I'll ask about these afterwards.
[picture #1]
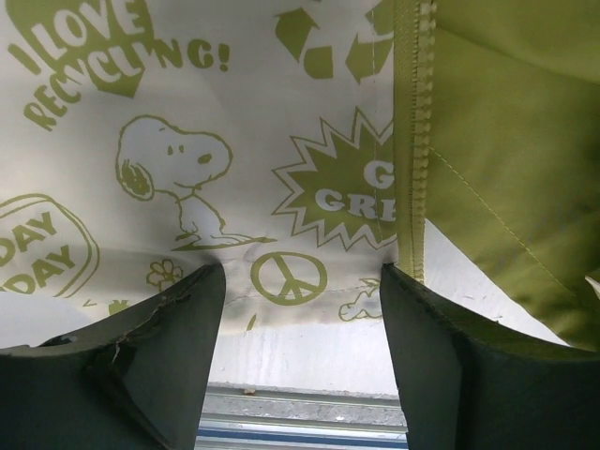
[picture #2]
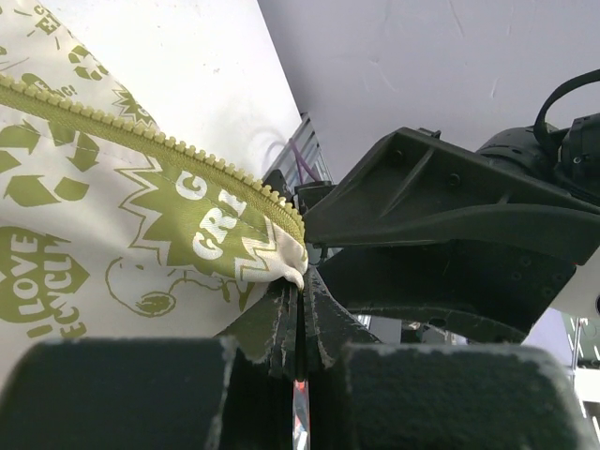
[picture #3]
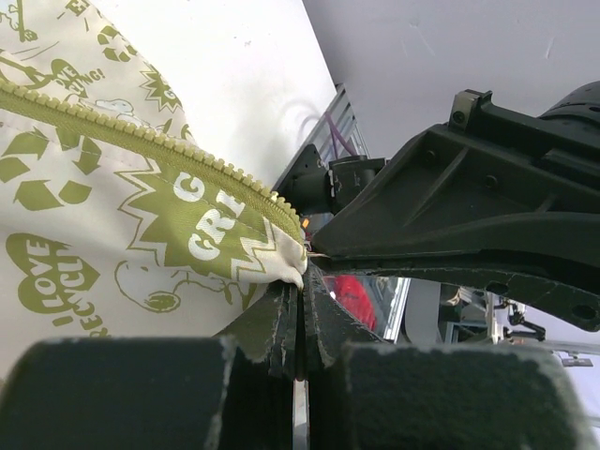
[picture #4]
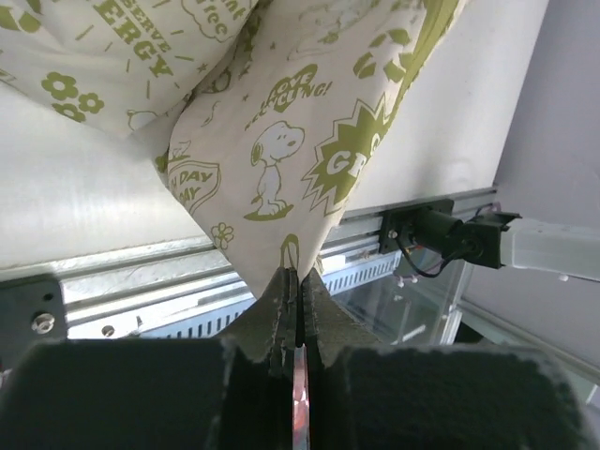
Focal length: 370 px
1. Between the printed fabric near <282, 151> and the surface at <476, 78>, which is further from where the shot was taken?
Farther: the surface at <476, 78>
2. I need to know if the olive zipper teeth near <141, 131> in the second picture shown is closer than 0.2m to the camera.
Yes
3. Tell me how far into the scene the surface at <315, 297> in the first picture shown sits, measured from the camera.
Maybe 0.158m.
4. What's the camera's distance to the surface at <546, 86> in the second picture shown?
About 0.594m from the camera.
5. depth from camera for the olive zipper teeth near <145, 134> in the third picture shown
I'd say 0.116m.
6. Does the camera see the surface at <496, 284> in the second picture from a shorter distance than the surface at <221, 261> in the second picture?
No
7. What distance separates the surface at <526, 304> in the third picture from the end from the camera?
The camera is 0.178m from the surface at <526, 304> in the third picture from the end.
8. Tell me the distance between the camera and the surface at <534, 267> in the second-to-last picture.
Around 0.149m.
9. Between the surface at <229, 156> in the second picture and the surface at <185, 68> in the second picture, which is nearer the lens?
The surface at <185, 68> in the second picture, I think.
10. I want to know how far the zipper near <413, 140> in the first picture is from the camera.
It's roughly 0.104m from the lens.
